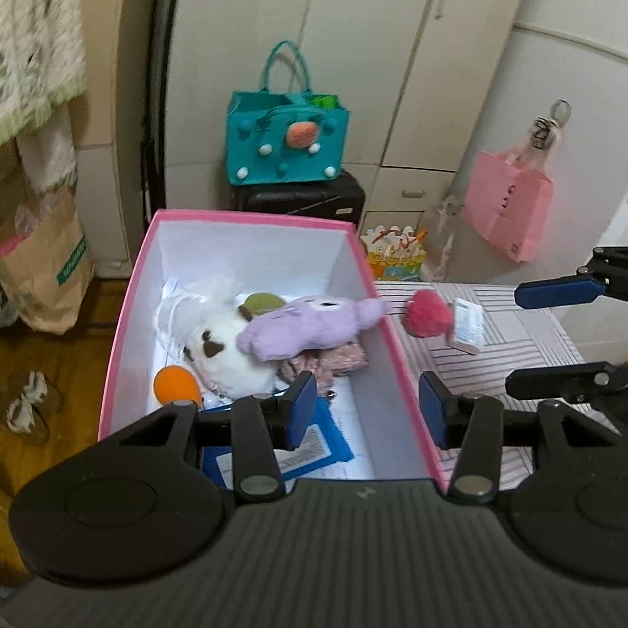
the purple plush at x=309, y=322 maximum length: 4.8 in.
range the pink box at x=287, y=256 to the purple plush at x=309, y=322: 5.2 in.
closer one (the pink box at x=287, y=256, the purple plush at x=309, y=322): The purple plush.
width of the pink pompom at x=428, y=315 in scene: 2.3 in.
